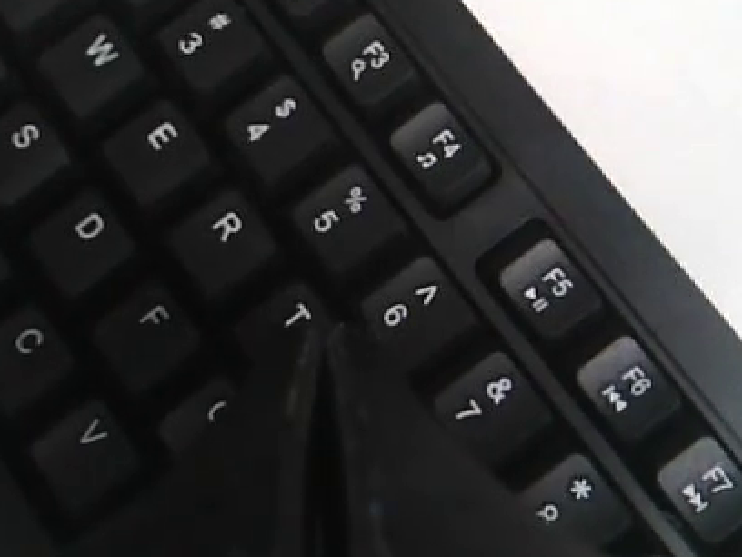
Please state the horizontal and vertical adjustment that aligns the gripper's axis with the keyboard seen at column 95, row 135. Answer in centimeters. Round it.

Move 4 centimeters to the left and 3 centimeters up.

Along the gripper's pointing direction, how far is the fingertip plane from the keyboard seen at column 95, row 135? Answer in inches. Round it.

2 inches in the pointing direction.

